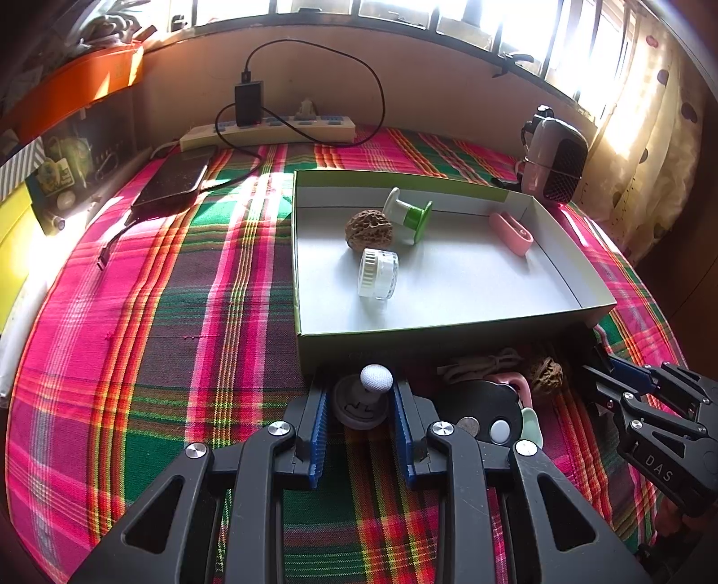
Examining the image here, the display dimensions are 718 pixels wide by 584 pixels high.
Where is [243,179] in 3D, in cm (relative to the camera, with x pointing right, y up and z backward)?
(-11.8, 12.8, -24.4)

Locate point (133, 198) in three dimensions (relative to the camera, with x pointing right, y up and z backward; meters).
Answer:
(-0.252, 0.119, -0.214)

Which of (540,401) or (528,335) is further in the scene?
(528,335)

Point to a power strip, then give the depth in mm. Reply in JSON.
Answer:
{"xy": [269, 133], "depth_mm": 309}

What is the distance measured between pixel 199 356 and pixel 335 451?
84mm

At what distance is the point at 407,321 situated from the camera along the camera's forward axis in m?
0.155

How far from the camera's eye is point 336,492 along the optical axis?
0.096 metres

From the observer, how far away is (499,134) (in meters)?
0.455

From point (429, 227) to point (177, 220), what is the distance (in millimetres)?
215

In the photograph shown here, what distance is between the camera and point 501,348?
0.145m

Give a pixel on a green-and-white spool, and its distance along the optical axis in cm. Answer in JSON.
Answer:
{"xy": [409, 216], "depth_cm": 18.6}

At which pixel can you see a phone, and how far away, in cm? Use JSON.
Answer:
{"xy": [173, 182], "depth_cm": 21.3}

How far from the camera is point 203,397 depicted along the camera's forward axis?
11.3 centimetres

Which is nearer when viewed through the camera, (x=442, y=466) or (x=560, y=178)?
(x=442, y=466)

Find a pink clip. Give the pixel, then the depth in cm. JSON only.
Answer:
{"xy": [512, 232], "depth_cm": 21.3}

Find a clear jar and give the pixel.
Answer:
(378,273)

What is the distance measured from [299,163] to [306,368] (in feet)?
0.810

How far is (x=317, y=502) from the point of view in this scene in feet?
0.303

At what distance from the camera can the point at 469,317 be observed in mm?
164

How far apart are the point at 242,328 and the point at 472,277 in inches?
6.14

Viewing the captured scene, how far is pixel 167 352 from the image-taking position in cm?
12.3

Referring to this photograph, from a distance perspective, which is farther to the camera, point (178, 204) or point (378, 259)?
point (178, 204)

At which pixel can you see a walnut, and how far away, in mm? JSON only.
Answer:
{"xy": [369, 230], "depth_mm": 167}
